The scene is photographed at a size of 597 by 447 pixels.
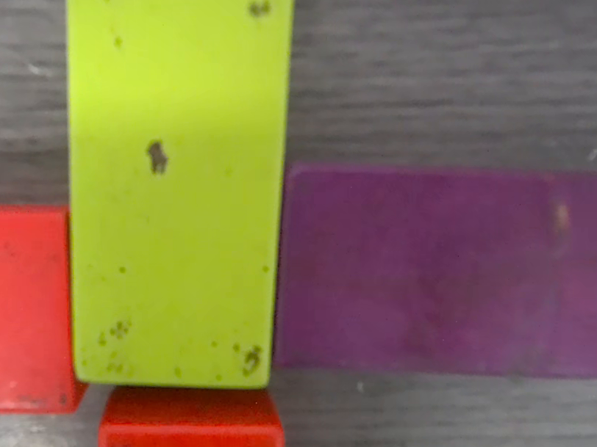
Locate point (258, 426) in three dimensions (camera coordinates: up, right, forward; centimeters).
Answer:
(-2.9, -0.6, 7.4)

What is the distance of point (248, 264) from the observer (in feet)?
0.228

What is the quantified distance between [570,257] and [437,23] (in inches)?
1.49

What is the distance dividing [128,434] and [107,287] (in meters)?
0.021

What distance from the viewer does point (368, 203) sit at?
0.074 m

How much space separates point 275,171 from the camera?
2.69 inches

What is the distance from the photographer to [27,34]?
0.073m

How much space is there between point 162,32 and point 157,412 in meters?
0.051

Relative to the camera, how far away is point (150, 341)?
0.225 feet

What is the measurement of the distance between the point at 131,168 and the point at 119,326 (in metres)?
0.022

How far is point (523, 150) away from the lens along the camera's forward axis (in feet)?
0.297

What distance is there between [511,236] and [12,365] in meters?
0.075

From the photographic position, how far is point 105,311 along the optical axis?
0.067 metres

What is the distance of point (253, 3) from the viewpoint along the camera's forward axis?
66 mm

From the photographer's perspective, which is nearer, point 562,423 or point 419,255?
point 419,255

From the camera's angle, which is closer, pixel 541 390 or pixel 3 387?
pixel 3 387

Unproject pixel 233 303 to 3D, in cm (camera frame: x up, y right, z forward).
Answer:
(-1.1, -1.0, 7.0)

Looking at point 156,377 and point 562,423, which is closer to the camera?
point 156,377

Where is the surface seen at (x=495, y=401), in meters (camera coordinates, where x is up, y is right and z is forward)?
(-0.030, 0.034, 0.095)

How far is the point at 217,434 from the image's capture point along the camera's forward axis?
0.235 ft

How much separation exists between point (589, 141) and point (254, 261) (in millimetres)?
59
